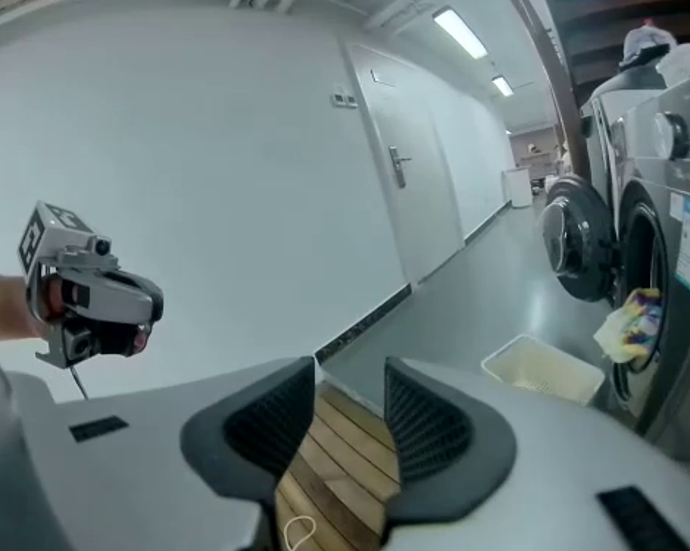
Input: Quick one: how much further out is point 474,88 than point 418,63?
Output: 1.16 m
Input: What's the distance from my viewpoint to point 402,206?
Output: 1.61 m
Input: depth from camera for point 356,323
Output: 1.38 m
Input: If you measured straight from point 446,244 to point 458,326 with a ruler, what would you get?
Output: 1.14 m
